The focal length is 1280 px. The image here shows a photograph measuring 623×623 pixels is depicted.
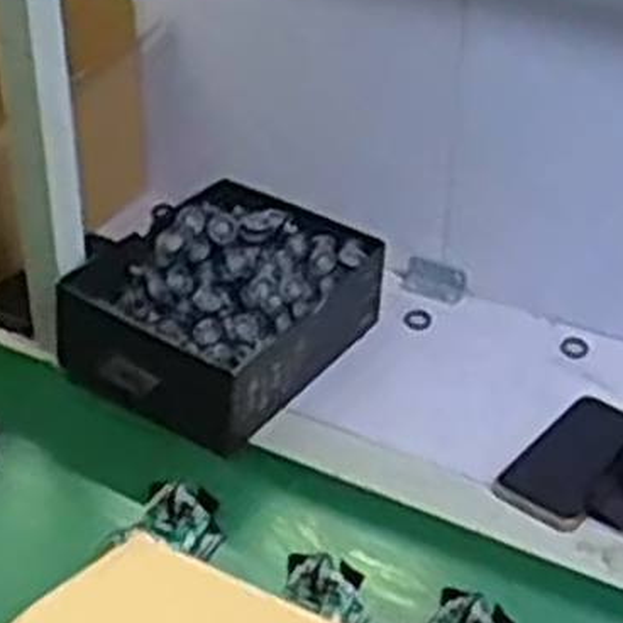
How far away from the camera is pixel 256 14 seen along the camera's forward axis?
120.6cm

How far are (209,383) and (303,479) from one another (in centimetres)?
10.6

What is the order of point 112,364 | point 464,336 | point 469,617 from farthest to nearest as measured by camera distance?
point 464,336, point 112,364, point 469,617

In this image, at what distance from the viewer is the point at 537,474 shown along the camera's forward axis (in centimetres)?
99.1

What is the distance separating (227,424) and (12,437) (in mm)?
177

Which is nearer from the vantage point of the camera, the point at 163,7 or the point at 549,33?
the point at 549,33

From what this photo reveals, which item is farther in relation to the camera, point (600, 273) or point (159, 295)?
point (600, 273)

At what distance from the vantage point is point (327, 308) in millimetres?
1073

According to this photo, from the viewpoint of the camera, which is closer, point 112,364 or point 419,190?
point 112,364

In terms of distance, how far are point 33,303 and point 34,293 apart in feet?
0.05

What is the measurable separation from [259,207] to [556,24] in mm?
309

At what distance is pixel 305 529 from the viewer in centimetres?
95.8

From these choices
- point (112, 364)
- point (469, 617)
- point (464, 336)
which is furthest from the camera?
point (464, 336)

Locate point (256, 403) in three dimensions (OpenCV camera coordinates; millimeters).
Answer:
(-44, 73, 1018)

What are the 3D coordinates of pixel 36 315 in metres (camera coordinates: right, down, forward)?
(-0.240, 0.004, 1.122)

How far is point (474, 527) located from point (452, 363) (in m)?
0.19

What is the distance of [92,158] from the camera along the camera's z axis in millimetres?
1329

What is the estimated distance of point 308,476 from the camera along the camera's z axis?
3.314 ft

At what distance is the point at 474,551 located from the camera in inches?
37.31

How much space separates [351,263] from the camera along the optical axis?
1.12m

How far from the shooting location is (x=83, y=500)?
99.3cm

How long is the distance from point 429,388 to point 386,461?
0.09 m

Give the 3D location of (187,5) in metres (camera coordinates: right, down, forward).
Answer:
(-0.117, -0.288, 1.211)
